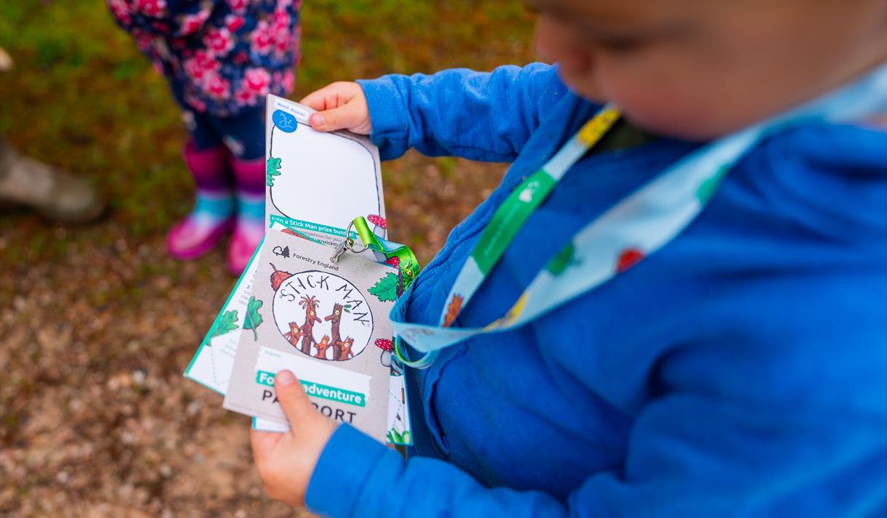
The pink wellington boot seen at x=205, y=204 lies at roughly 1.294 m from the camera.
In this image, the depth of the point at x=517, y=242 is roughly 0.586 m.
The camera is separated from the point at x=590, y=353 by 0.539 m.
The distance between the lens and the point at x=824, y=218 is 0.469 m.
